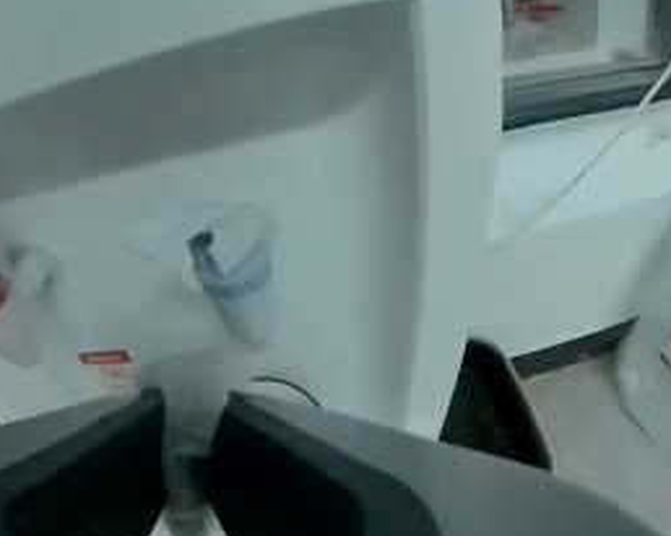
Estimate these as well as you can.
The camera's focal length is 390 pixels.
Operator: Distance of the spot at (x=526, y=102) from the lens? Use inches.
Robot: Approx. 33.4 inches.
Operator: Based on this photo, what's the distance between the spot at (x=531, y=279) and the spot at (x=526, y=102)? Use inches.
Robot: Approx. 16.1 inches.
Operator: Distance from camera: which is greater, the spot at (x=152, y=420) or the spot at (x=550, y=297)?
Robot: The spot at (x=550, y=297).
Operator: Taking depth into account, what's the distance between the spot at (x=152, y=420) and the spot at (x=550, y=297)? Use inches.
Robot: Approx. 30.8 inches.
